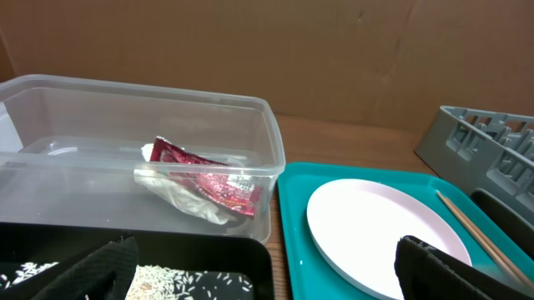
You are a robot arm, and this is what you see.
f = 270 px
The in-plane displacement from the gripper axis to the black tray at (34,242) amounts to 203 mm left and 103 mm down.
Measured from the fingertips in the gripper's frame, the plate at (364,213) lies 129 mm right, 162 mm down and 217 mm forward.
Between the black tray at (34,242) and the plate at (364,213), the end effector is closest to the black tray.
